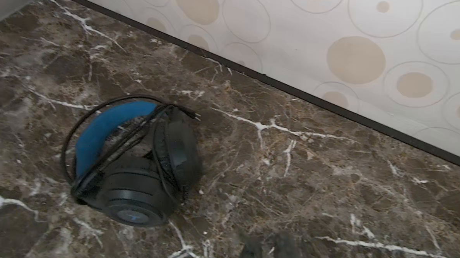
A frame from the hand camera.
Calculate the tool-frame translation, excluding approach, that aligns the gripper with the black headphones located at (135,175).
Left: 161 millimetres / down: 135 millimetres.
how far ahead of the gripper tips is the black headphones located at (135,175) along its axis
About 185 millimetres.
